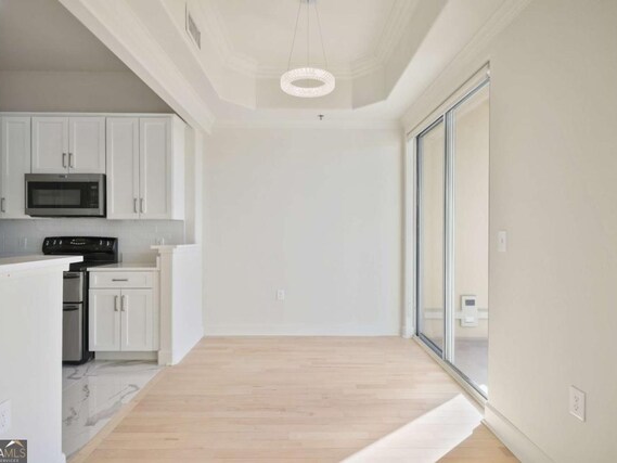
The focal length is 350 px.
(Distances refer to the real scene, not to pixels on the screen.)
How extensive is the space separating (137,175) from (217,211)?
3.31 ft

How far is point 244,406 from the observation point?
2520 mm

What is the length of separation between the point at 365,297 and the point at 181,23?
335 cm

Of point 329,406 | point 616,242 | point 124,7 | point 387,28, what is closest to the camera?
point 616,242

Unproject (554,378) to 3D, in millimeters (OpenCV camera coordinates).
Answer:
(1220, 732, 1728)

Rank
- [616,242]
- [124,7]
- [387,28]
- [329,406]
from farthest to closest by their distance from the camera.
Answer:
[387,28] → [329,406] → [124,7] → [616,242]

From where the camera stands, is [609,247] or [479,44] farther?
[479,44]

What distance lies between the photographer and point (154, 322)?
10.8ft

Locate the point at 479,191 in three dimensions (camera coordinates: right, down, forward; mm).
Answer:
(1702, -398, 3455)

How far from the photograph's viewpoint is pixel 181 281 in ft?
11.6

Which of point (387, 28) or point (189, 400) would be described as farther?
point (387, 28)

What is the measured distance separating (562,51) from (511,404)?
6.36ft

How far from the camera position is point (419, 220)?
4.16m

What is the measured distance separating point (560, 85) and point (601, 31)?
265 millimetres

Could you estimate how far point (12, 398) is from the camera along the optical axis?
4.88ft

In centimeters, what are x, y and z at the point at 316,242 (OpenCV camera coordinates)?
(9, 13, 426)

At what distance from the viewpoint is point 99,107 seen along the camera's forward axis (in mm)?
3789

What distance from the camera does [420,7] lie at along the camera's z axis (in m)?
2.54

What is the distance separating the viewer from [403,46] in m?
2.97

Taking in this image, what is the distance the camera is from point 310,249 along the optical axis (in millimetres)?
4266

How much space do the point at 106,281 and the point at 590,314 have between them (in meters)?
3.63

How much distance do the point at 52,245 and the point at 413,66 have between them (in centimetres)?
402

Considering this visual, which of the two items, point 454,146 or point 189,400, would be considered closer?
point 189,400
